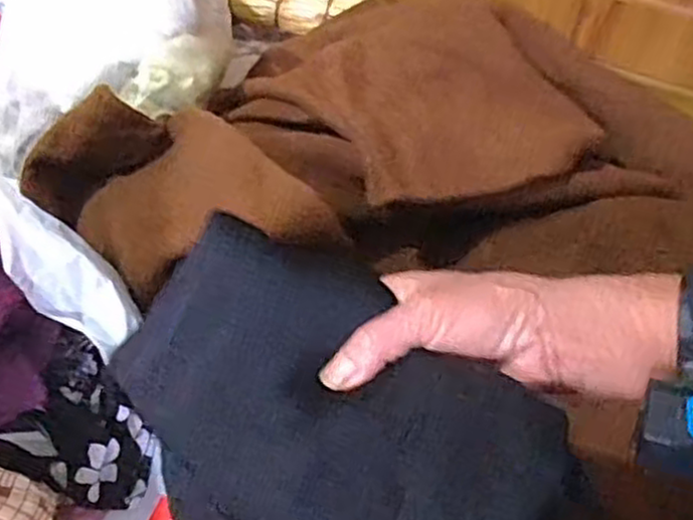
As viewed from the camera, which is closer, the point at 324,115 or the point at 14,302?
the point at 14,302

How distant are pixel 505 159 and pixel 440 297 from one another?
1.034ft

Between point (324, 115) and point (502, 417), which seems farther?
point (324, 115)

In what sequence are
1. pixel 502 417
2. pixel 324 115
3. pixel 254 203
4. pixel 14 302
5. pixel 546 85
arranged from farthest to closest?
1. pixel 546 85
2. pixel 324 115
3. pixel 254 203
4. pixel 14 302
5. pixel 502 417

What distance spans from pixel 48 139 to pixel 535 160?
37.7 centimetres

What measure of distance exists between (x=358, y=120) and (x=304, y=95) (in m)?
0.05

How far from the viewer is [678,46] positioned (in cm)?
73.3

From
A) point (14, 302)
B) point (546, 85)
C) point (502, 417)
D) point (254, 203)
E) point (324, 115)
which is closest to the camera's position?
point (502, 417)

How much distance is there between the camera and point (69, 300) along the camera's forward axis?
16.43 inches

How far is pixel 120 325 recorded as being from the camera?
43.3 centimetres

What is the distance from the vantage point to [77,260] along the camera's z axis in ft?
1.35

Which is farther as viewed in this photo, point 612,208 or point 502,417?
point 612,208

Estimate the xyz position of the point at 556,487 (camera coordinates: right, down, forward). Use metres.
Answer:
(0.084, 0.092, 0.307)

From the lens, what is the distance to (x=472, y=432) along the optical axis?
1.047ft

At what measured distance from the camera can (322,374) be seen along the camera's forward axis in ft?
1.15

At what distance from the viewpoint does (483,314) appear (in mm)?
339

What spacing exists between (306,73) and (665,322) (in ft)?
1.30

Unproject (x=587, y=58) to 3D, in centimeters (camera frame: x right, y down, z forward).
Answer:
(21.1, -17.6, 71.2)

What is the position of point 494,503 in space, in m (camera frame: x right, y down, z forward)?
(0.058, 0.098, 0.302)

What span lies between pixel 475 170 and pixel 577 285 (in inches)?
11.17

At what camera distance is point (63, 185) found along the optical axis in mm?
548

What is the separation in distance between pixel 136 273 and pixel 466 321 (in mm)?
252

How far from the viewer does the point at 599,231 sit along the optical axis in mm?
626
